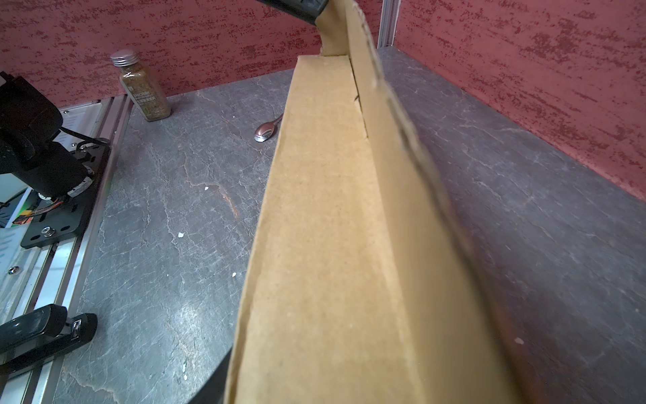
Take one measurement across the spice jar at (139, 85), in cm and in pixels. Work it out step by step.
Real size ≈ 5.5 cm
Edge pixels: (127, 92), (153, 77)
Apparent size = sqrt((153 - 127)^2 + (92 - 77)^2) = 30 px
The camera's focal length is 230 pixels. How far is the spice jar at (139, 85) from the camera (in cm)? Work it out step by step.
Depth = focal length * real size / apparent size = 230 * 5.5 / 30 = 42.2 cm
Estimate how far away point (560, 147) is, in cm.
39.4
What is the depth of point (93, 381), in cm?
21.6
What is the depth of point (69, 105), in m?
0.542
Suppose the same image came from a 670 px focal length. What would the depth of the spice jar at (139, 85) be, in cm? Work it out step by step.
Depth = focal length * real size / apparent size = 670 * 5.5 / 30 = 122.8 cm
